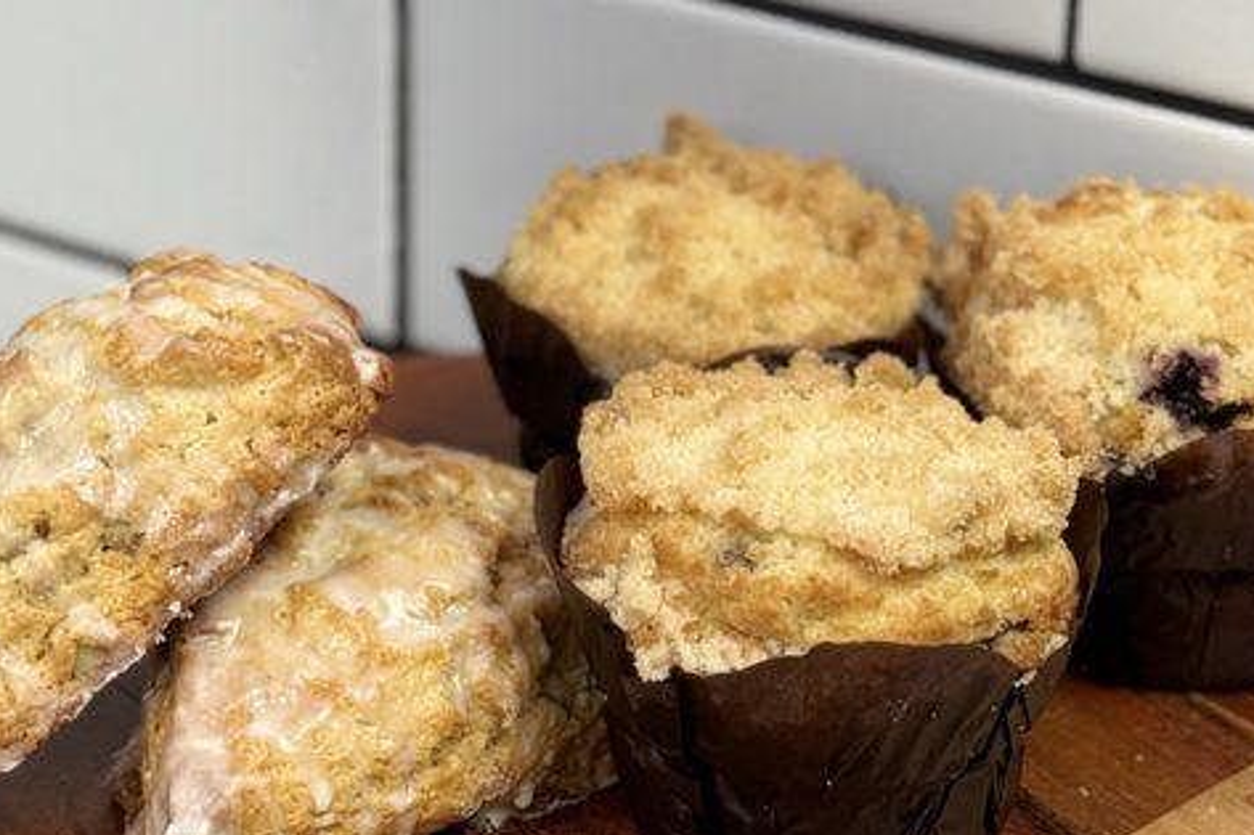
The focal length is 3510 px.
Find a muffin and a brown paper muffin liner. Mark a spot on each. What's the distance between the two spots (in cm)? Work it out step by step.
Muffin: pixel (815, 616), depth ≈ 54.2 cm
Brown paper muffin liner: pixel (817, 748), depth ≈ 54.4 cm
Gap in the image plane ≈ 2.1 cm
Depth gap = 54.4 - 54.2 = 0.2 cm
Straight-line distance = √(gap in the image plane² + depth gap²) = √(2.1² + 0.2²) = 2.1 cm
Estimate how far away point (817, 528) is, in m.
0.54
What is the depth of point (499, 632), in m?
0.57
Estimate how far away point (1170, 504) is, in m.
0.60
